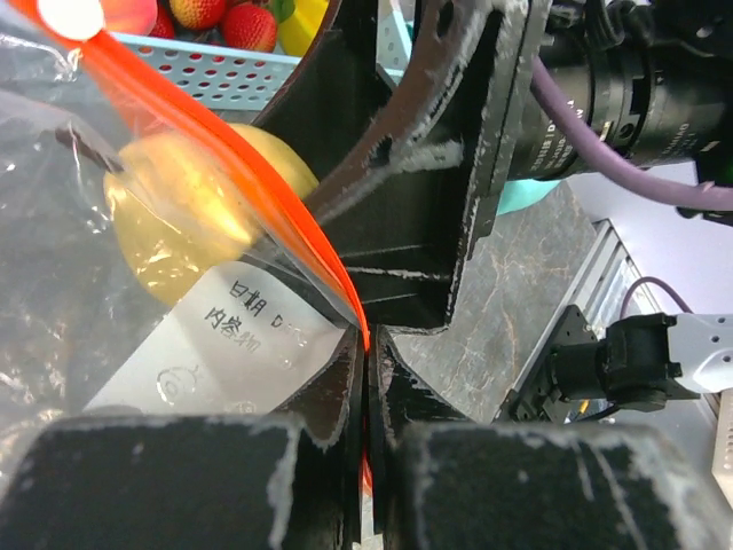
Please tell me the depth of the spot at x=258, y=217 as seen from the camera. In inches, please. Approximately 5.4 in
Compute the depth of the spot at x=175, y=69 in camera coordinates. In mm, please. Approximately 285 mm
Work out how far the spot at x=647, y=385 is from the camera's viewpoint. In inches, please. Approximately 16.3 in
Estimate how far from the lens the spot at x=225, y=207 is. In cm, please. Approximately 14.2 cm
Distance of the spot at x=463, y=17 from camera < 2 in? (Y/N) N
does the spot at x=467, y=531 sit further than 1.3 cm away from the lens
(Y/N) Y
